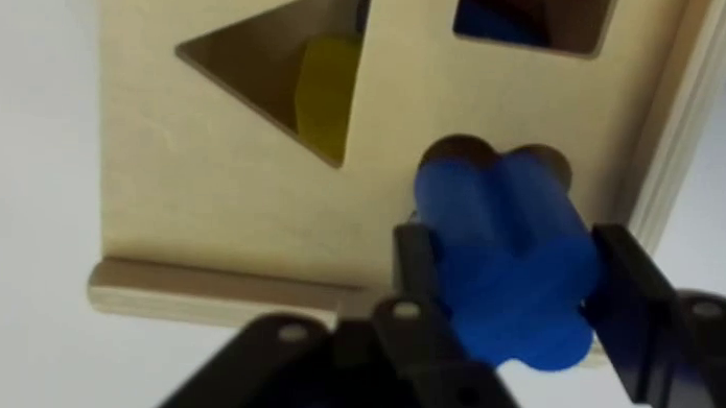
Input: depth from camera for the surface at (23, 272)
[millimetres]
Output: 359 mm.
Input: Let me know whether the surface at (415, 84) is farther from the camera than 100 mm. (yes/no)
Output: Yes.
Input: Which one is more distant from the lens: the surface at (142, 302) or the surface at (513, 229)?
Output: The surface at (142, 302).
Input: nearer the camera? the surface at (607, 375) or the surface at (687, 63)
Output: The surface at (687, 63).
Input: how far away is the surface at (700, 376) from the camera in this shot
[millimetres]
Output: 101 mm.
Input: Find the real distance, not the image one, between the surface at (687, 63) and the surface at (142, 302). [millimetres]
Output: 140 mm.
